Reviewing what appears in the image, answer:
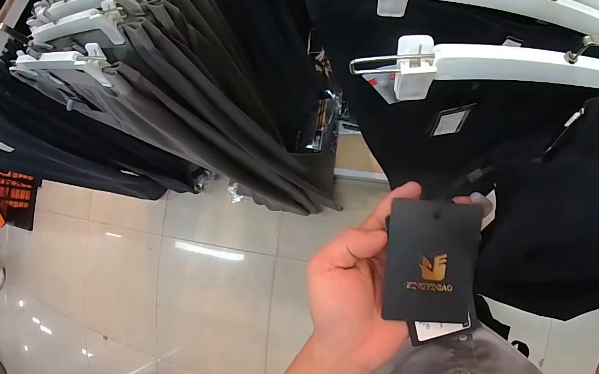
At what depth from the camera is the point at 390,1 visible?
0.782 feet

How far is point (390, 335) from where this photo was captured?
0.209 meters

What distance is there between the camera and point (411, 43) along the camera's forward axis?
0.202 m

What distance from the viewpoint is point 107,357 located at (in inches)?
86.31

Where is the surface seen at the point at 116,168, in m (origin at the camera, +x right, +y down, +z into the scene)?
(-0.717, -0.101, 1.171)

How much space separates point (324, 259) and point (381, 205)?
0.053 m

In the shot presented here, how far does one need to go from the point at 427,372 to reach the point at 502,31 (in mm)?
335

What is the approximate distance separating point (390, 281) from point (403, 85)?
5.47 inches

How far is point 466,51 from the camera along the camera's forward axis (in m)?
0.185

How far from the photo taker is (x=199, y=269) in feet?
4.788

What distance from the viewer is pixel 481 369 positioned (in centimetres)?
26.4

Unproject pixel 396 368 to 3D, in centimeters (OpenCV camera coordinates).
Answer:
(9.0, 18.1, 29.1)

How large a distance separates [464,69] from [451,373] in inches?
10.88

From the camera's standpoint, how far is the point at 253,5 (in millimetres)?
606

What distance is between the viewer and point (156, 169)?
4.053 feet

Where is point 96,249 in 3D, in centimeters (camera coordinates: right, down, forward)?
(-125.7, 29.8, 175.4)
